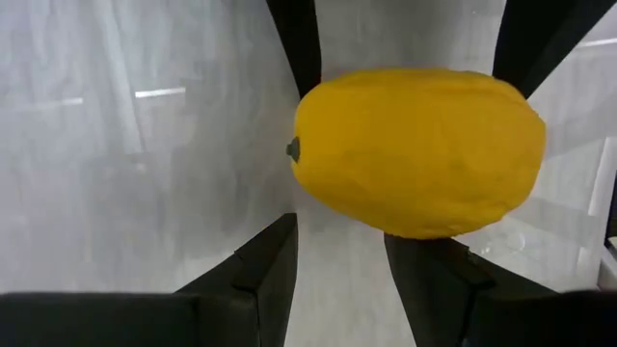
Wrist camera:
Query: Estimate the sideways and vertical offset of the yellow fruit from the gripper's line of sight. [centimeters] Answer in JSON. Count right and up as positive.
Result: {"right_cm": 1.3, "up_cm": 4.0}
